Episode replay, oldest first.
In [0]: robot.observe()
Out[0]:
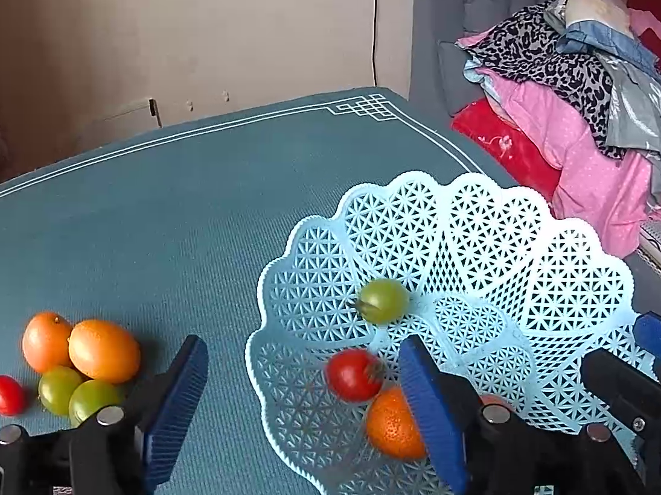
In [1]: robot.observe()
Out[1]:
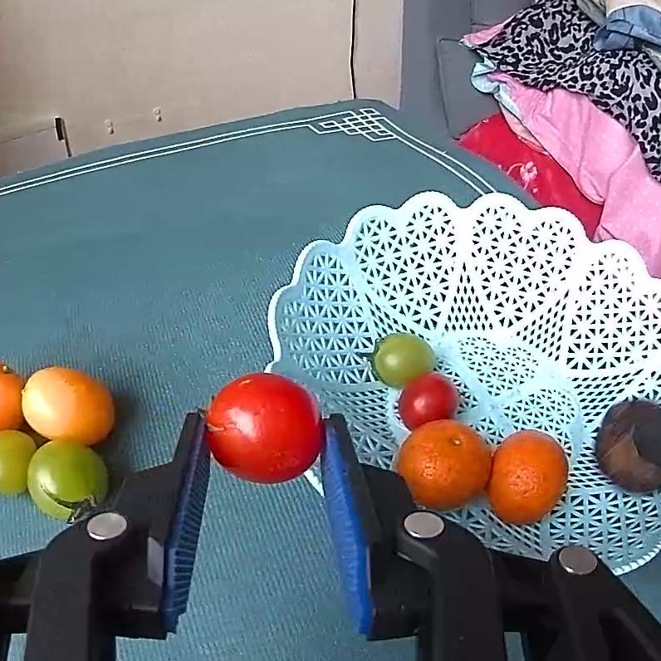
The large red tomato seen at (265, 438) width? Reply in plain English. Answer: The large red tomato seen at (265, 438) is approximately 0.027 m in width.
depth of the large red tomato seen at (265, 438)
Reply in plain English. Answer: From the lens, the large red tomato seen at (265, 438) is about 0.111 m away.
